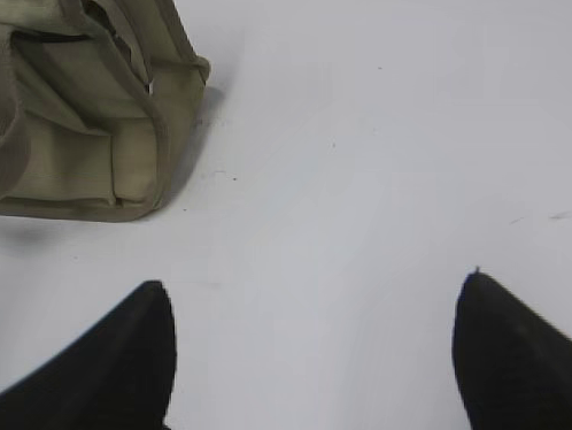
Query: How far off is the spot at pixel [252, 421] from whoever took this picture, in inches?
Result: 13.2
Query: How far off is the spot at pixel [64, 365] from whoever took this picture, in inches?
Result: 3.5
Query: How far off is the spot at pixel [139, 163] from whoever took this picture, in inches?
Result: 15.8
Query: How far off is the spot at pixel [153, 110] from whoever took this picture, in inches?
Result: 14.7
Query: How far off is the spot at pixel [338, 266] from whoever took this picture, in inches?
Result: 15.0
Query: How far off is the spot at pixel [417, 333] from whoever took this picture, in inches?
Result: 13.7
